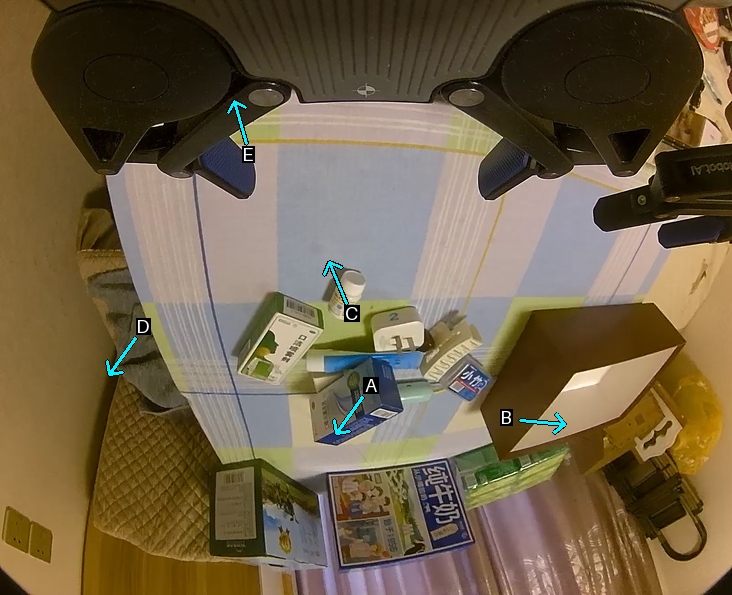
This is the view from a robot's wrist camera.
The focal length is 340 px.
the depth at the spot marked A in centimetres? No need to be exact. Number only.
39
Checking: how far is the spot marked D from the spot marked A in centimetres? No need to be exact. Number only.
90
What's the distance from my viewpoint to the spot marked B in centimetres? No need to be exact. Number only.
56
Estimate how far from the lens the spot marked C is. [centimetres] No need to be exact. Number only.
35
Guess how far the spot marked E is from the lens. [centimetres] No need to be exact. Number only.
6
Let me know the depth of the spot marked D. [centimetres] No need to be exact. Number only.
83
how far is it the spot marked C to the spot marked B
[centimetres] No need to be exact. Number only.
57
